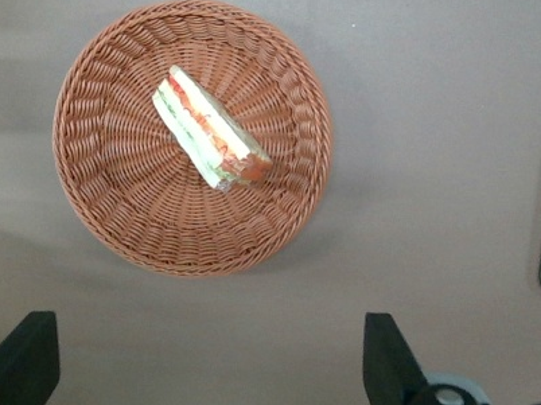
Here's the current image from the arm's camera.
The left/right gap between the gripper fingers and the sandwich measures 2.5cm left.
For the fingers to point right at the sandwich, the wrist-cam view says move up.
